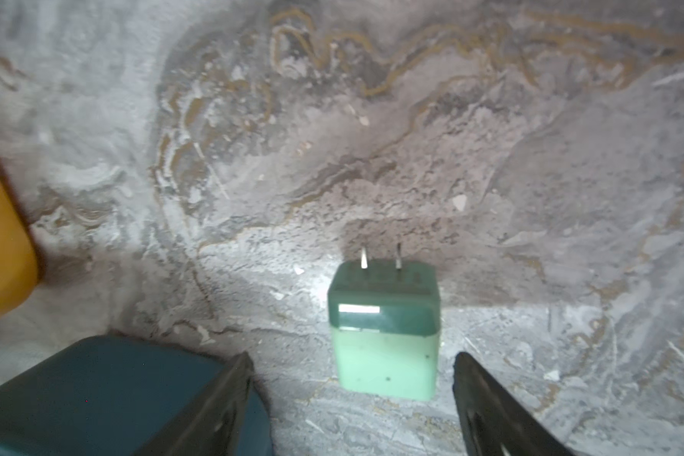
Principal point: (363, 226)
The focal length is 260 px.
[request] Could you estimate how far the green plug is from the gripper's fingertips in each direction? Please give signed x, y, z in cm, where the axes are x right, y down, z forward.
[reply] [1.0, -2.7, -0.3]
